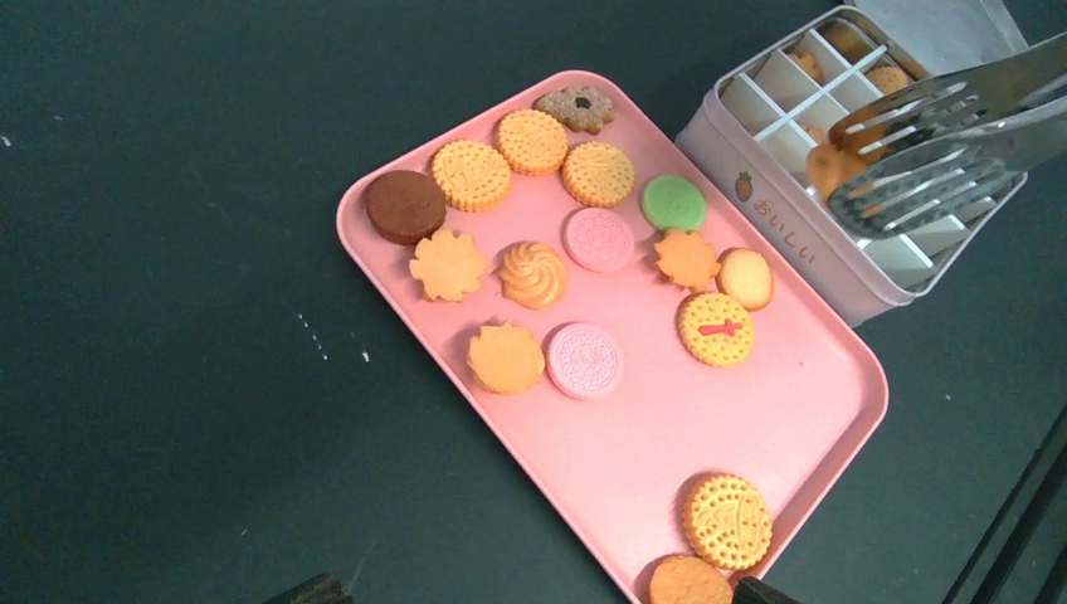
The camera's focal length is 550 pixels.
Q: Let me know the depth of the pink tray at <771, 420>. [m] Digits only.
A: 0.325
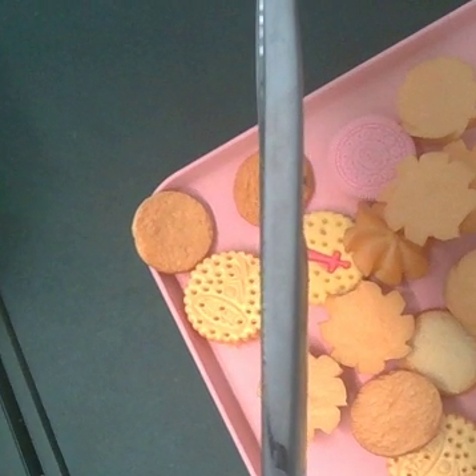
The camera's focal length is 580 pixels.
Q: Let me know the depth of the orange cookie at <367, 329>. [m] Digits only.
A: 0.271
